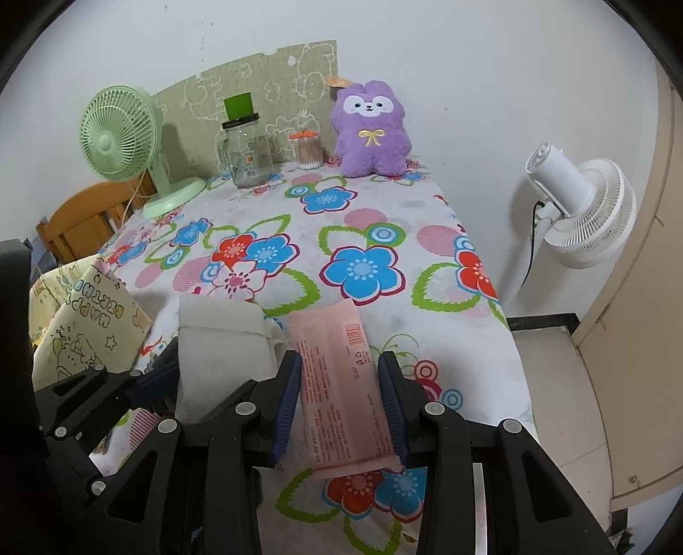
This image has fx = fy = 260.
Locate a pink flat packet with one point. (x=337, y=384)
